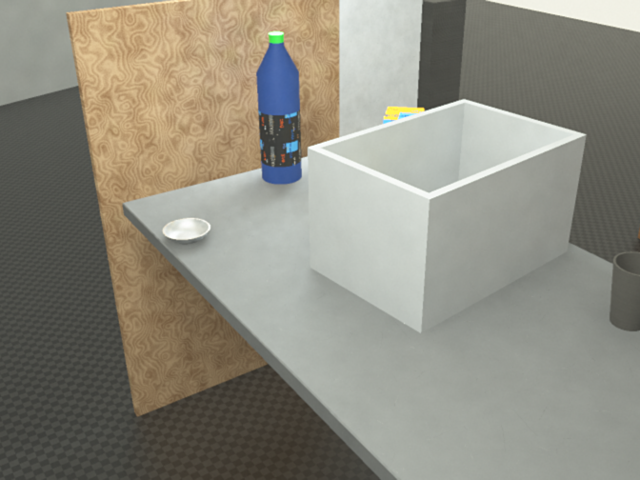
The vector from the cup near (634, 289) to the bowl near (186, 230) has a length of 0.79 meters.
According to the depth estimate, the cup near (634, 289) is 1.04 meters from the camera.
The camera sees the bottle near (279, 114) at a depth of 1.51 meters.
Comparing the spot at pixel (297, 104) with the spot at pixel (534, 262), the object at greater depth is the spot at pixel (297, 104).
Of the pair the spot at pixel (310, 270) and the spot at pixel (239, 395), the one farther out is the spot at pixel (239, 395).
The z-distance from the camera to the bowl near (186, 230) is 1.38 meters.
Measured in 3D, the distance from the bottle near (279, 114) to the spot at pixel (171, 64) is 0.27 meters.
